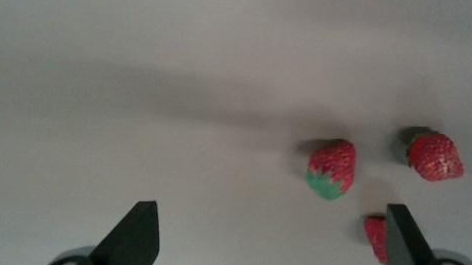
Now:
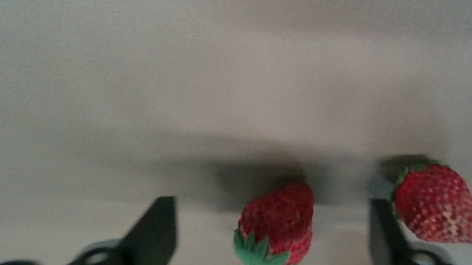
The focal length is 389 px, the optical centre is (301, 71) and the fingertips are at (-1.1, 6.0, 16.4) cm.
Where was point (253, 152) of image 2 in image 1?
[318, 120]
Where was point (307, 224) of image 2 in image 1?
[353, 167]
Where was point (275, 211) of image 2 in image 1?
[333, 158]
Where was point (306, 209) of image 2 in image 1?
[352, 158]
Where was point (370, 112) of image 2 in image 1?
[395, 96]
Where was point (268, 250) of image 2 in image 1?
[330, 179]
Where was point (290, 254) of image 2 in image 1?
[343, 182]
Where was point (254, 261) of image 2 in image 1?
[321, 185]
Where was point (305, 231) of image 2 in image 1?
[352, 170]
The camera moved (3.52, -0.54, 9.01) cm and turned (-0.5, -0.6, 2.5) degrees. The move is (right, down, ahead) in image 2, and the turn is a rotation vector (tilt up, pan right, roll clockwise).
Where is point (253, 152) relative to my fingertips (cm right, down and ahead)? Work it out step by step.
Same point in image 1: (318, 120)
Lens distortion: small
With the camera's turn undone = (318, 120) rotated by (0.5, 0.6, -2.5) degrees = (324, 116)
Parallax in x = 324 − 253 = 71 px
Pixels from centre = 324 − 301 = 23 px
Depth = (focal length × move right − pixels from centre × move ahead) ÷ parallax = (389 × 3.52 − 23 × 9.01) ÷ 71 = (1369.28 − 207.23) ÷ 71 = 1162.05 ÷ 71 = 16.4 cm
Right of the camera = (x − centre x) × depth ÷ focal length = (253 − 301) × 16.4 ÷ 389 = -2.0 cm
Down from the camera = (y − centre y) × depth ÷ focal length = (152 − 71) × 16.4 ÷ 389 = 3.4 cm
Offset = (right, down, depth) − fingertips = (-2.0, 3.4, 16.4) − (-1.1, 6.0, 16.4) = (-0.9, -2.6, 0.0) cm
Between the fingers? no
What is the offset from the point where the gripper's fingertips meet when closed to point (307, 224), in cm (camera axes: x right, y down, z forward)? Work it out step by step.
Same point in image 1: (353, 167)
Lens distortion: small
With the camera's turn undone = (353, 167) rotated by (0.5, 0.6, -2.5) degrees = (361, 161)
Parallax in y = 161 − 224 = -63 px
Pixels from centre = 161 − 71 = 90 px
Depth = (focal length × move down − pixels from centre × move ahead) ÷ parallax = (389 × (-0.54) − 90 × 9.01) ÷ (-63) = (-210.06 − 810.9) ÷ (-63) = -1020.96 ÷ (-63) = 16.2 cm
Right of the camera = (x − centre x) × depth ÷ focal length = (307 − 301) × 16.2 ÷ 389 = 0.2 cm
Down from the camera = (y − centre y) × depth ÷ focal length = (224 − 71) × 16.2 ÷ 389 = 6.4 cm
Offset = (right, down, depth) − fingertips = (0.2, 6.4, 16.2) − (-1.1, 6.0, 16.4) = (1.3, 0.4, -0.2) cm
Between the fingers? yes
